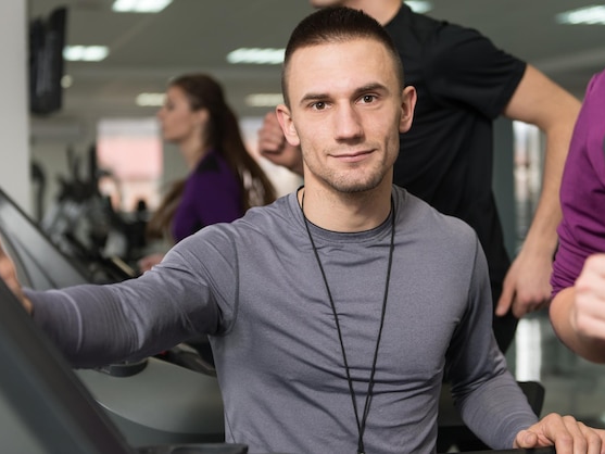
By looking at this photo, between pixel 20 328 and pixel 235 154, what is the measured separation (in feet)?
9.11

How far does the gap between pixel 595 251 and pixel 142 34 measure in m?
9.55

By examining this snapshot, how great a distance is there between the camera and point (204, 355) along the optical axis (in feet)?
6.37

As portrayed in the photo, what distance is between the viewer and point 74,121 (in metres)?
16.4

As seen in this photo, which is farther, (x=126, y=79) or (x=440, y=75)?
(x=126, y=79)

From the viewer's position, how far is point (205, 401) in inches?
67.0

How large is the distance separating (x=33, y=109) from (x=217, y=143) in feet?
2.81

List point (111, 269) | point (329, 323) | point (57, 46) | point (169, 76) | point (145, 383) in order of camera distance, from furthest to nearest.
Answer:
point (169, 76) → point (57, 46) → point (111, 269) → point (145, 383) → point (329, 323)

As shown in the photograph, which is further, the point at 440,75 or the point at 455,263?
the point at 440,75

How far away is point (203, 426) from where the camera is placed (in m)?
1.68

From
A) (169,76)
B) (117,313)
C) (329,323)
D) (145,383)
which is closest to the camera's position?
(117,313)

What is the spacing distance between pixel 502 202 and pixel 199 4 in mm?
4555

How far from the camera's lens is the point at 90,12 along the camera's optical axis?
8.83 metres

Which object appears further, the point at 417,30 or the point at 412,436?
the point at 417,30

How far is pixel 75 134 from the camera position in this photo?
16401 mm

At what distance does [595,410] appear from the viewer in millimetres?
5390

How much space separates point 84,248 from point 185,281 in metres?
2.13

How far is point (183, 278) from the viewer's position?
1.19m

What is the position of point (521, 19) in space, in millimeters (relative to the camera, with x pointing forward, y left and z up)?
(9108, -1970, 1867)

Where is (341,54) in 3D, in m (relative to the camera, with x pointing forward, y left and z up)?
(1.28, -0.05, 0.22)

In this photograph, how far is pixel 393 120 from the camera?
4.25 ft

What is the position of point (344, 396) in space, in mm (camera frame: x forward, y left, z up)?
(1245, -52, -209)

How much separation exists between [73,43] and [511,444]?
10.1m
